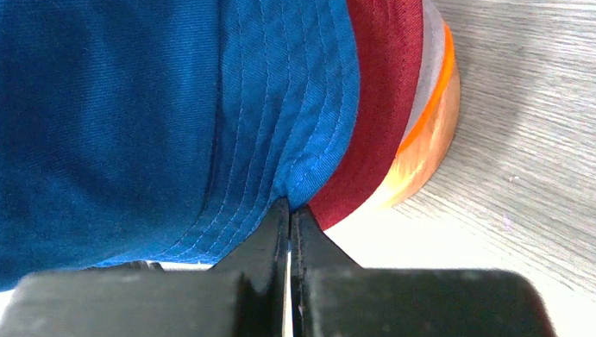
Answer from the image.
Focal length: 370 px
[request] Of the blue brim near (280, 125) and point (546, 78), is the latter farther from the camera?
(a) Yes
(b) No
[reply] a
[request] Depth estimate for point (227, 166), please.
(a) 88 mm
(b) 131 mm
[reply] b
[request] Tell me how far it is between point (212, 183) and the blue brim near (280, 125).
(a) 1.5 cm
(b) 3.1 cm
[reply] b
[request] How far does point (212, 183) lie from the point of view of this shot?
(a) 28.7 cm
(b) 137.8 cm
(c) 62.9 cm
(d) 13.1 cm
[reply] d
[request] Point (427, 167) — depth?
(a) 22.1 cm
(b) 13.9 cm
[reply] a
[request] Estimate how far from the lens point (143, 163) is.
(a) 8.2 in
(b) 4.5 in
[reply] b
